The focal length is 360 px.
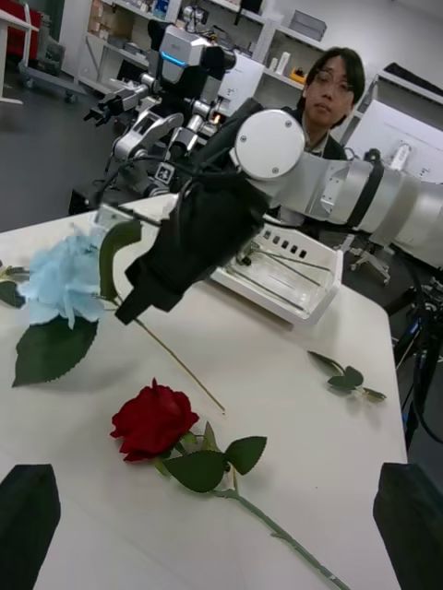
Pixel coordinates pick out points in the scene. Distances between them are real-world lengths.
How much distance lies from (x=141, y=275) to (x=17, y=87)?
5566 millimetres

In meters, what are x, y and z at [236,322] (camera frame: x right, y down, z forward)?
(0.031, 0.049, 0.654)

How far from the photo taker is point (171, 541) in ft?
1.03

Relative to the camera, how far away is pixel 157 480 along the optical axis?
35.4 centimetres

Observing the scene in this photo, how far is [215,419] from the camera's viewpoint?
447 millimetres

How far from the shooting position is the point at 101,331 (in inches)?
19.51

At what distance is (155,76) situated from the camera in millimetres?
2110

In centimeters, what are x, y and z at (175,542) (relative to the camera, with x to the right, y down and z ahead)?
(-3.8, 21.8, 31.5)

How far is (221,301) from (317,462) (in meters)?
0.33

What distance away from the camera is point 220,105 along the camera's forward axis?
275.8 cm

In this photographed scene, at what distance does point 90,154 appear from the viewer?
3582mm

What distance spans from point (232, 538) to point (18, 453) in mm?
212

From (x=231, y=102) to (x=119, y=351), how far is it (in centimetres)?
276.0

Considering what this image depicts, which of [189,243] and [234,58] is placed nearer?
[189,243]

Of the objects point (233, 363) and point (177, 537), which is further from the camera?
point (233, 363)

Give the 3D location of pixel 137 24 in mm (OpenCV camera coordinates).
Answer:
(-1241, -4088, 5386)

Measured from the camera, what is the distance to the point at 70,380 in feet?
1.35

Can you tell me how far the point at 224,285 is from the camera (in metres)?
0.71

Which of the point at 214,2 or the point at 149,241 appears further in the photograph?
the point at 214,2

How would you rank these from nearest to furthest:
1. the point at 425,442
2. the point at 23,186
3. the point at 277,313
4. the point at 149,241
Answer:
the point at 277,313 → the point at 149,241 → the point at 425,442 → the point at 23,186

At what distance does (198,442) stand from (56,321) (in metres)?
0.21

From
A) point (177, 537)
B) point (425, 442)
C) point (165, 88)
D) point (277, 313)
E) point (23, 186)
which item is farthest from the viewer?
point (23, 186)

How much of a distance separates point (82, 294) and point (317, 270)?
1.991 ft
